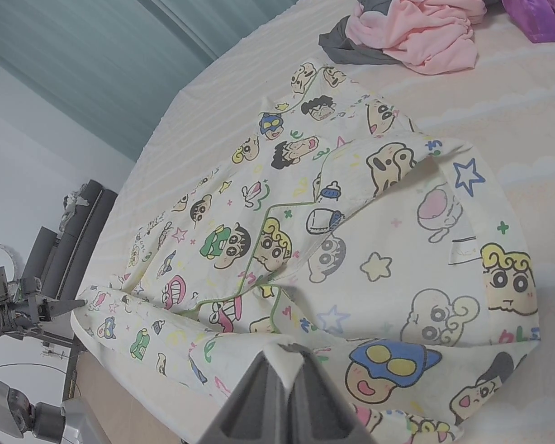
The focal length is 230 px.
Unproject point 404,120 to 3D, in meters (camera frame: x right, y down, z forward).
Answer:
(0.116, -0.094, 0.190)

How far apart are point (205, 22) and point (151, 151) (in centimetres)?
97.1

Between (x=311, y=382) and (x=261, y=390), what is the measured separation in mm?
16

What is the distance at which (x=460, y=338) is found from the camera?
10.7 cm

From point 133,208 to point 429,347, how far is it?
0.78 metres

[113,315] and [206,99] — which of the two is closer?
[113,315]

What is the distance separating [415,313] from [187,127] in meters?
0.77

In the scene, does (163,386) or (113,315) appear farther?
(113,315)

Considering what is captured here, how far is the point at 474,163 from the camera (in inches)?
5.11

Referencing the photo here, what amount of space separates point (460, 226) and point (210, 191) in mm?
315

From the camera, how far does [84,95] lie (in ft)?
5.23

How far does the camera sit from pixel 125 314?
0.31 metres

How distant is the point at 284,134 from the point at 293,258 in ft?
0.59

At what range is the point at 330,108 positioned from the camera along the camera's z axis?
0.28 meters

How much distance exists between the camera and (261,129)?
1.102 feet

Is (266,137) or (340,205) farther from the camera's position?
(266,137)

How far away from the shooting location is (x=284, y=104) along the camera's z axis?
0.36 m

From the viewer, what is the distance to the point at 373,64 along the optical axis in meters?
0.28

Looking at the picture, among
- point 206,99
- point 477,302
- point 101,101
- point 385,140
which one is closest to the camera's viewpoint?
point 477,302

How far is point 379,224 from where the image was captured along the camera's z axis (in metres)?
0.18

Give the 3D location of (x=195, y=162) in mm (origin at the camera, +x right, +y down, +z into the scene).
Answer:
(-176, -127, 484)

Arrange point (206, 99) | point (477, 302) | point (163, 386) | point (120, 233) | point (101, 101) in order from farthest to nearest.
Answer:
point (101, 101) → point (206, 99) → point (120, 233) → point (163, 386) → point (477, 302)

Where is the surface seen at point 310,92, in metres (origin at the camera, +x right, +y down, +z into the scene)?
(0.045, -0.182, 0.304)
